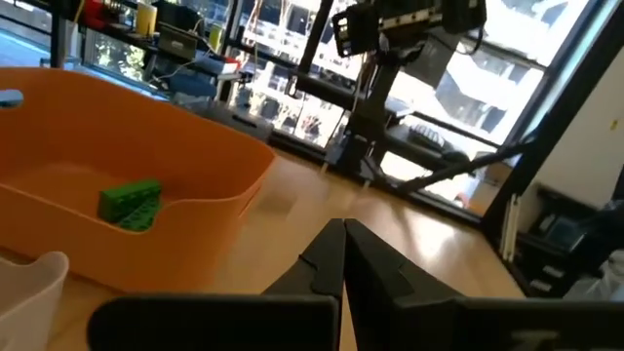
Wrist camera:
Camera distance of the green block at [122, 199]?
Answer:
33.5cm
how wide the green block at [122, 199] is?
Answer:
3.0cm
